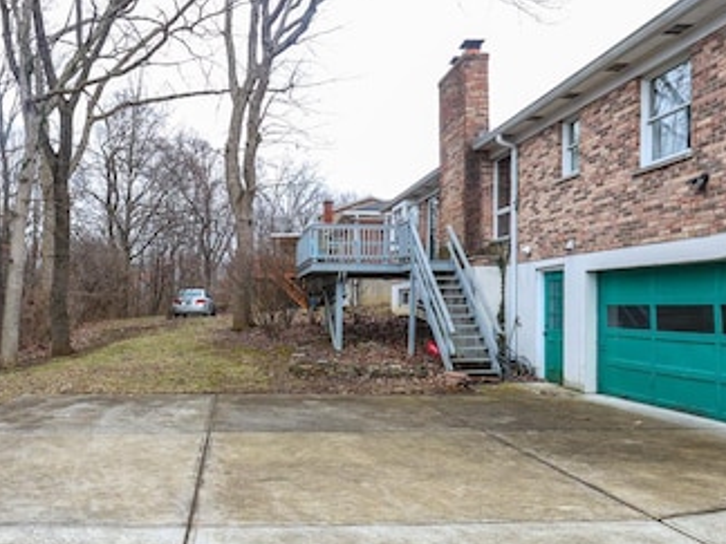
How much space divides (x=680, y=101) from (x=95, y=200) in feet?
92.4

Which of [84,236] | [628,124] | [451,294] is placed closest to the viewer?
[628,124]

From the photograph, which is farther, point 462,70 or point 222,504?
point 462,70

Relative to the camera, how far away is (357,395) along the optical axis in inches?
358

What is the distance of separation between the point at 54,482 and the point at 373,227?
954 cm

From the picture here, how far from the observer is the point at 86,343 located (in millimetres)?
15712

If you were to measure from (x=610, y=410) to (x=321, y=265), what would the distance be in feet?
18.7

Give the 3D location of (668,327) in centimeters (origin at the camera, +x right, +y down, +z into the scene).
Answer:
(379, 77, 897)

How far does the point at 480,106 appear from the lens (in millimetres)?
13894

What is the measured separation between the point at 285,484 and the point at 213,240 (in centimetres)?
3382

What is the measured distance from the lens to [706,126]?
332 inches

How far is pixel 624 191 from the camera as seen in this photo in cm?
978

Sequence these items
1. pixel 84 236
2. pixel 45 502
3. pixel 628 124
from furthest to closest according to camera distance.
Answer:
pixel 84 236, pixel 628 124, pixel 45 502

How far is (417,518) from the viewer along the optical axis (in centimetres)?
388

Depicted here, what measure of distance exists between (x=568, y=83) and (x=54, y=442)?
354 inches

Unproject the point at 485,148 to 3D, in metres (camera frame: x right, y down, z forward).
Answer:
(2.32, -2.49, 13.74)

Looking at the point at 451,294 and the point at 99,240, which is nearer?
the point at 451,294

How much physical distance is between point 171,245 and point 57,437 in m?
31.1

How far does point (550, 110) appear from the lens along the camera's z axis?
11.5m

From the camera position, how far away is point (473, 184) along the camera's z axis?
45.6ft

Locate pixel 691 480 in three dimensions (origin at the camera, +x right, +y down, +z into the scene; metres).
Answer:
(2.41, 1.61, 5.22)

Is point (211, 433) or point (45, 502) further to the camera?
point (211, 433)

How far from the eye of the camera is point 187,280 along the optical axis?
1438 inches
